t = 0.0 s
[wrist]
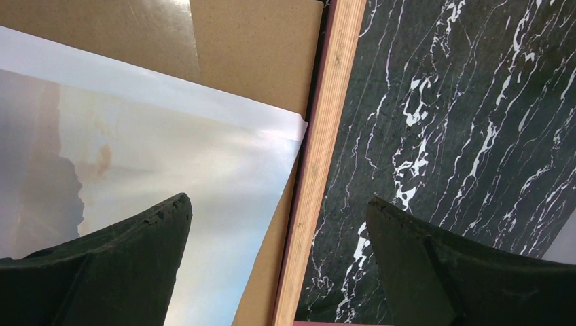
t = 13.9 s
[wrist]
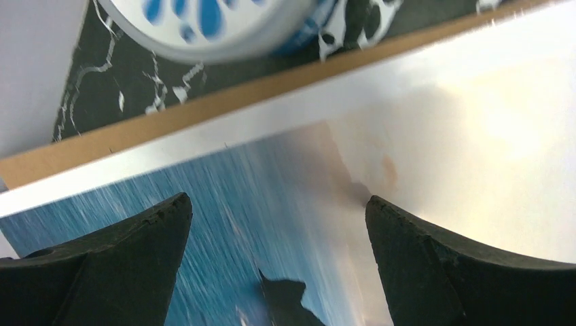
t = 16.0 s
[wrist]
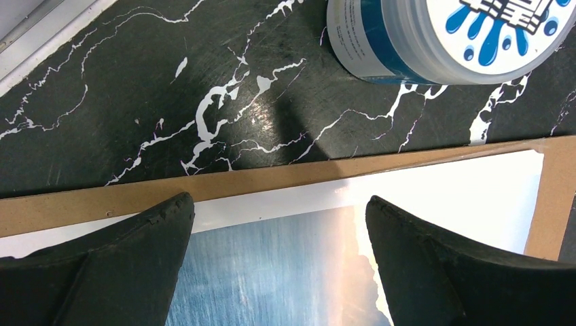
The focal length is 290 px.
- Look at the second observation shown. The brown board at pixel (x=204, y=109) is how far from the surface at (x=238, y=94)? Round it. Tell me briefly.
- Just about 0.02 m.
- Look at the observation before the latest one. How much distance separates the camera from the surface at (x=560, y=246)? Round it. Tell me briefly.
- Estimated at 0.14 m.
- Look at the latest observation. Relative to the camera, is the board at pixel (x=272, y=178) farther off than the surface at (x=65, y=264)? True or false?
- True.
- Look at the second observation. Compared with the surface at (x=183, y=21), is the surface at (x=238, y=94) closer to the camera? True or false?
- False.
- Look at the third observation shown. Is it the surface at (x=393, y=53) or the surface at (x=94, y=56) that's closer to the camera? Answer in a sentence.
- It's the surface at (x=393, y=53).
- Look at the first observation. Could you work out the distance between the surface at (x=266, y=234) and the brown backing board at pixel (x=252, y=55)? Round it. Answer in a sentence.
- They're about 0.13 m apart.
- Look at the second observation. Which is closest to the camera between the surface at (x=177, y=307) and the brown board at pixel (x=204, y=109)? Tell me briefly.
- the brown board at pixel (x=204, y=109)
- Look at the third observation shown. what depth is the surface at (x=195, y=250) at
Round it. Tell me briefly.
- Close to 0.16 m.
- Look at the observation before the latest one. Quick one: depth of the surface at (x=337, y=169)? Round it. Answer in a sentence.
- Its depth is about 0.15 m.
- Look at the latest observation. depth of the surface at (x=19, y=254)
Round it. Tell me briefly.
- Roughly 0.14 m from the viewpoint.
